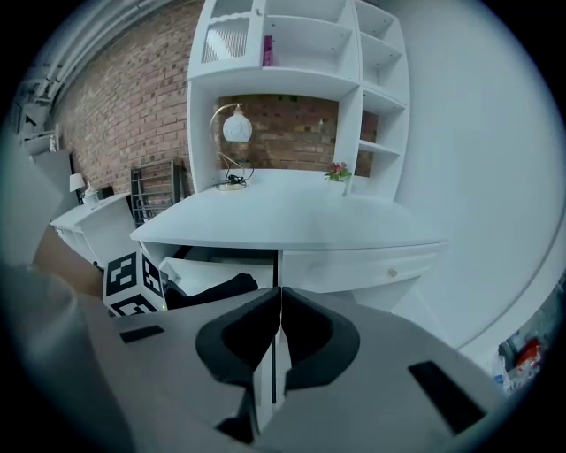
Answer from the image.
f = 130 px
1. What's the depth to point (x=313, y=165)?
~78.0 centimeters
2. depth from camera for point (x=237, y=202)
~43.9 centimeters
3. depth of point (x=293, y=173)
~74.3 centimeters
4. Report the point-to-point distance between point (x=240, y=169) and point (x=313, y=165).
~44.3 centimeters
